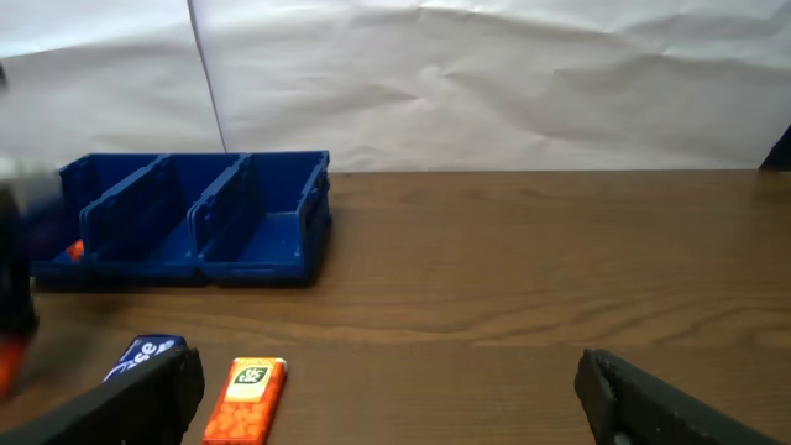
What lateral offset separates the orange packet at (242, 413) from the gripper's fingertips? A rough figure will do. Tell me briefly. Estimate: 98 millimeters left.
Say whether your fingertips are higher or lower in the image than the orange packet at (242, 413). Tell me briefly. The fingertips are higher in the image.
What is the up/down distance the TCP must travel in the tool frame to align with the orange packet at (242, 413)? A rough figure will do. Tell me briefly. The orange packet at (242, 413) is 153 millimeters down.
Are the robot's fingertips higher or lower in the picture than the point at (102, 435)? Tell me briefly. In the picture, the robot's fingertips appear higher than the point at (102, 435).
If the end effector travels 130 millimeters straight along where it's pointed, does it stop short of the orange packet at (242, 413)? Nope
